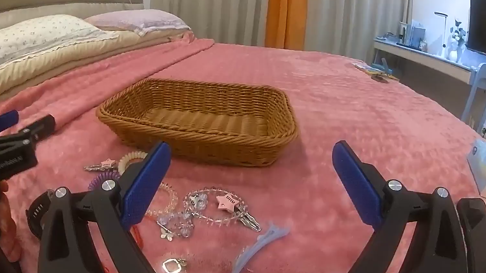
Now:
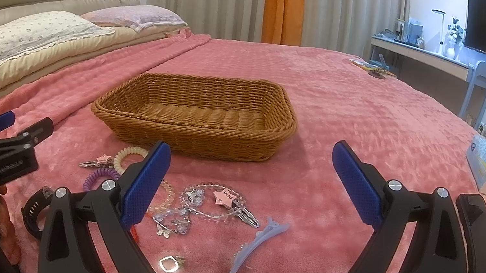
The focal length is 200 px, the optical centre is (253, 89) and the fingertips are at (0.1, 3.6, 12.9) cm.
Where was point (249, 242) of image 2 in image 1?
[250, 245]
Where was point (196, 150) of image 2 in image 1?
[199, 155]
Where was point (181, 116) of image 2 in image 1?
[185, 121]
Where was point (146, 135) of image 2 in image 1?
[150, 140]
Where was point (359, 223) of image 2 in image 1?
[358, 227]
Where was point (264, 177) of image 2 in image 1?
[266, 182]
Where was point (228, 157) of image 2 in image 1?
[230, 162]
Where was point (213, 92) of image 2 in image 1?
[216, 97]
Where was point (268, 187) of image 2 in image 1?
[270, 191]
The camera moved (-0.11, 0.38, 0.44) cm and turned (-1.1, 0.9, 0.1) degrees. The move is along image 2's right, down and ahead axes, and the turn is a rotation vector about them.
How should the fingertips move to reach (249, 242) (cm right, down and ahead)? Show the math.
Match in image 1: (250, 245)
Lens distortion: too large to triangulate
Estimated depth ≈ 13.8 cm
Right of the camera ≈ -0.4 cm
Down from the camera ≈ 13.4 cm
Offset = (right, down, depth) - fingertips = (-0.4, 13.4, 13.8) - (0.1, 3.6, 12.9) = (-0.5, 9.8, 0.9) cm
If I closed now, would that point be between the fingertips? no
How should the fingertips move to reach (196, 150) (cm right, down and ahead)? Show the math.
Match in image 1: (199, 155)
Lens distortion: small
Without the rotation = (199, 155) rotated by (1.1, -0.9, -0.1) degrees = (196, 151)
Parallax in y = 151 - 150 = 1 px, too small to triangulate
Estimated depth ≈ 23.8 cm
Right of the camera ≈ -7.2 cm
Down from the camera ≈ 7.7 cm
Offset = (right, down, depth) - fingertips = (-7.2, 7.7, 23.8) - (0.1, 3.6, 12.9) = (-7.3, 4.1, 10.9) cm
If I closed now, would that point be between the fingertips? no
